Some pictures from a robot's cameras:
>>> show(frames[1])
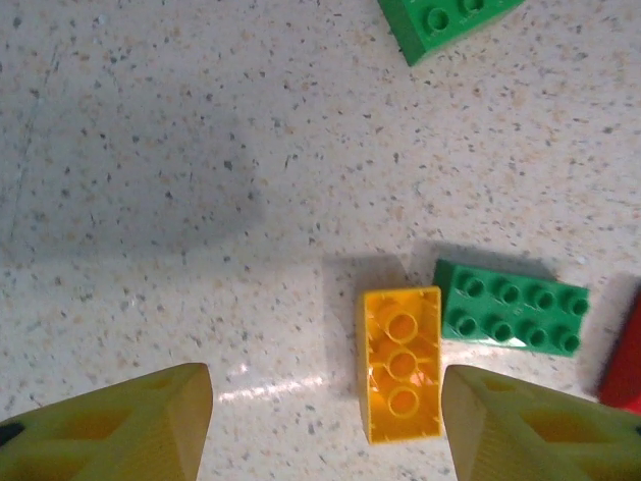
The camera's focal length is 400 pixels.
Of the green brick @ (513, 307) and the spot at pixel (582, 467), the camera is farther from the green brick @ (513, 307).
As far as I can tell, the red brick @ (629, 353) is 187 mm from the camera.
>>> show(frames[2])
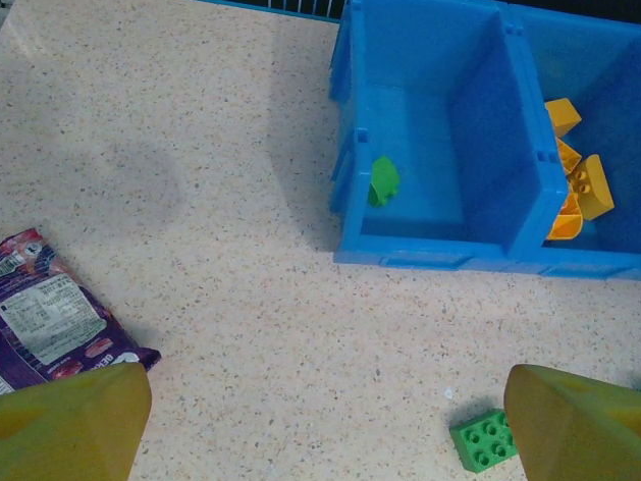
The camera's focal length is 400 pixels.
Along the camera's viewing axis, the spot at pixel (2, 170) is 346 mm out.
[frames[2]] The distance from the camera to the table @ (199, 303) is 330 mm.
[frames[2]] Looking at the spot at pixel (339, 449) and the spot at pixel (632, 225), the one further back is the spot at pixel (632, 225).
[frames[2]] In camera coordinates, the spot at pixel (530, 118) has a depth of 316 mm.
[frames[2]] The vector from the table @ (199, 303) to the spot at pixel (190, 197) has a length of 100 mm.
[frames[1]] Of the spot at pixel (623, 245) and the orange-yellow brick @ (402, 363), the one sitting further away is the spot at pixel (623, 245).
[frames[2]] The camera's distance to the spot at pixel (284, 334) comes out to 332 mm.
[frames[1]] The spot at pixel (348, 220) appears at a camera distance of 175 mm.
